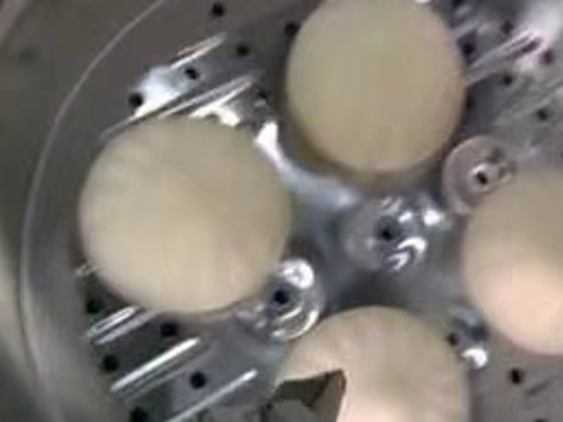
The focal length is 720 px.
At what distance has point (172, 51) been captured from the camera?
1.089ft

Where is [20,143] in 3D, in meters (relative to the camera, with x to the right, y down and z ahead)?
(-0.093, -0.025, 0.294)

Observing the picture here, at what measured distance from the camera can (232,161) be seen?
0.270 m

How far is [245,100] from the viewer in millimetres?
326

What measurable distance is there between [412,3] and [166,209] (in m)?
0.128

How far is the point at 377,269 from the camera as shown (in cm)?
30.3

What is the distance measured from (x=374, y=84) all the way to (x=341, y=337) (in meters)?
0.098

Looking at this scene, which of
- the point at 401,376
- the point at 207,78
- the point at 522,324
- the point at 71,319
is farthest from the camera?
the point at 207,78

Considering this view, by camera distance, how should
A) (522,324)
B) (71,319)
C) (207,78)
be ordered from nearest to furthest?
(522,324), (71,319), (207,78)

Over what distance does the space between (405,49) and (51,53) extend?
132mm

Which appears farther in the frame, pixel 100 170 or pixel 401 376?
pixel 100 170

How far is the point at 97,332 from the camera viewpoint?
0.300 m

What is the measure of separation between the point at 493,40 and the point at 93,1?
171mm

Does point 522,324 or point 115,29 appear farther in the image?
point 115,29

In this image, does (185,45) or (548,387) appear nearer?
(548,387)

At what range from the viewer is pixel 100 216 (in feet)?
0.879

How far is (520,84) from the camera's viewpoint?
0.321 meters

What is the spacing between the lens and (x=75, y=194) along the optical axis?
1.033 feet

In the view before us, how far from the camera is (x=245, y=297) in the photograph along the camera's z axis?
0.897 ft

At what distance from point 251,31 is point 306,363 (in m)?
0.155

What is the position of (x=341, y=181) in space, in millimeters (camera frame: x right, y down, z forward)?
(27, -13, 313)

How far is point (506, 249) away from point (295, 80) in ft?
0.358

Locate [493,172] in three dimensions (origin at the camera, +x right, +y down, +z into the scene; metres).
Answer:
(0.094, -0.017, 0.309)
